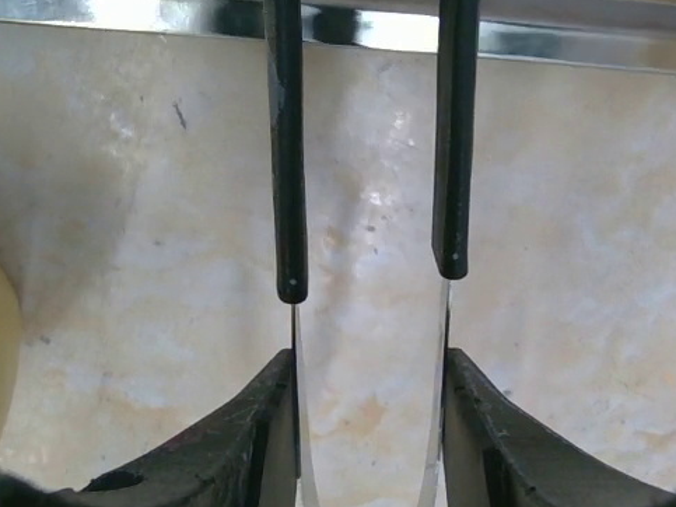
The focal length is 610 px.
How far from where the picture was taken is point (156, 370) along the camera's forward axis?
20.9 centimetres

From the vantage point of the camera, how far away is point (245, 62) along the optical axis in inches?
6.84

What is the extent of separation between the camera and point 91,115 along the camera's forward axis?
0.573 feet

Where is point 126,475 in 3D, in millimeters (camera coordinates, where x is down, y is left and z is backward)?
(28, 27, -78)

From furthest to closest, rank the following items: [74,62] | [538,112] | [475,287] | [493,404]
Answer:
[475,287], [538,112], [74,62], [493,404]

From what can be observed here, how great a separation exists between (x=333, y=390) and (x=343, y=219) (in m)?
0.067

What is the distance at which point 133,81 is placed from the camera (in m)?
0.172

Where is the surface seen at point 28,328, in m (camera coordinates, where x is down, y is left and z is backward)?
(0.024, 0.097, -0.197)

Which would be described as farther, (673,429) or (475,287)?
(673,429)

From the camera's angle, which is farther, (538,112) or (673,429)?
(673,429)

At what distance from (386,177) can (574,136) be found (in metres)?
0.064

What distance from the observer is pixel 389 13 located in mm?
163

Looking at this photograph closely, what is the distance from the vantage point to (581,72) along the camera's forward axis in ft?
0.614

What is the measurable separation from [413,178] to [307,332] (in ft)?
0.211

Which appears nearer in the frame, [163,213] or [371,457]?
[163,213]

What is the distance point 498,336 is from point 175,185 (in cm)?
12.6

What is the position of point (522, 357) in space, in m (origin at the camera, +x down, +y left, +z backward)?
(0.040, -0.072, -0.229)

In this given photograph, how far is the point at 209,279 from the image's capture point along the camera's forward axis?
19.9 centimetres

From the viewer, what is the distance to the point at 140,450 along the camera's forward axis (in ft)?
0.727

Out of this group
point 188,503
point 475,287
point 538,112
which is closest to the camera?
point 188,503

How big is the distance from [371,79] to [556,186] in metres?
0.074

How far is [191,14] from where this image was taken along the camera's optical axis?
0.159 metres

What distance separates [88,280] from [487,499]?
0.497 ft
